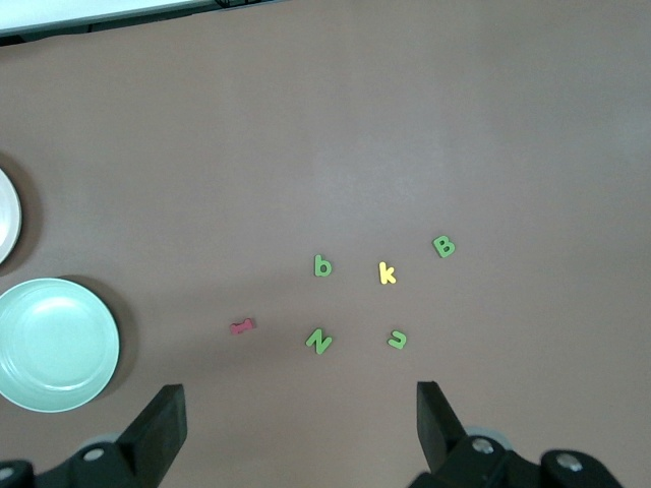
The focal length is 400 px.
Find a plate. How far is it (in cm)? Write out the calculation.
Position in the image: (59, 341)
Edges: (59, 279), (59, 411)
Span in pixels = 411 − 279 = 132 px
Real span ≈ 19.5 cm
Distance from the camera = focal length × real span / span in pixels = 400 × 19.5 / 132 = 59.1 cm
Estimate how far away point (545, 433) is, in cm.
62.3
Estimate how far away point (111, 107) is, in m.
0.583
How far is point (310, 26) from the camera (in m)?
0.585
